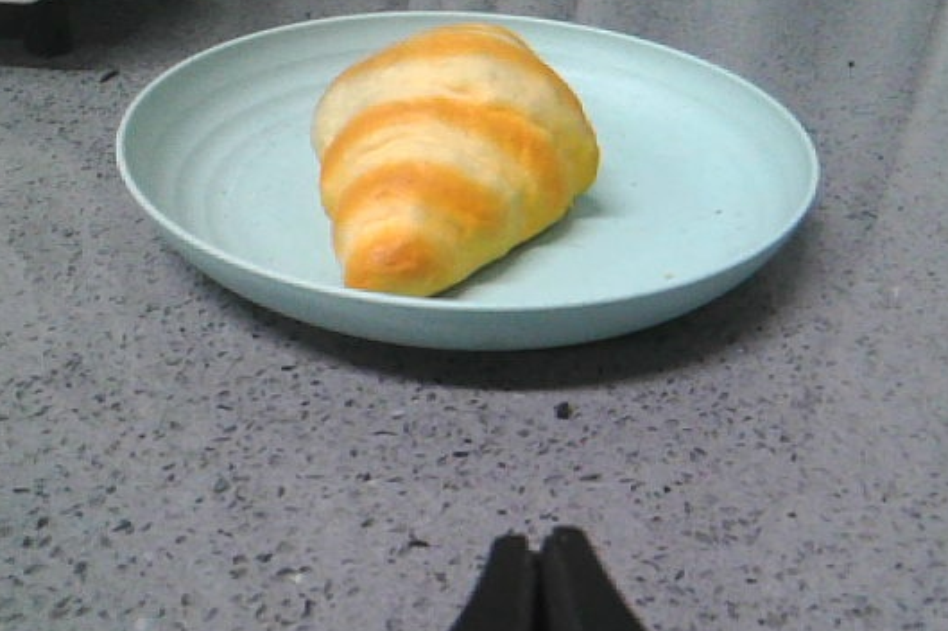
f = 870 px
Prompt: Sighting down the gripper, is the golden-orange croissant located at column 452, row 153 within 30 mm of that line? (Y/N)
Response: N

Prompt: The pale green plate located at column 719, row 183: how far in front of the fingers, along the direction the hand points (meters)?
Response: 0.195 m

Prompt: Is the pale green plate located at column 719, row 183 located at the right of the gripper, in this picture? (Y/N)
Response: Y

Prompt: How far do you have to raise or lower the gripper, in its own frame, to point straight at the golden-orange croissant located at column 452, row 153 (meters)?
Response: 0.041 m up

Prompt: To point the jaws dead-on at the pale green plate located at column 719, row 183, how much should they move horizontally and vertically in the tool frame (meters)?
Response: 0.060 m right and 0.023 m up

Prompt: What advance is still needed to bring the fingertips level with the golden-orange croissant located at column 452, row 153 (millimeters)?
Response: 135 mm

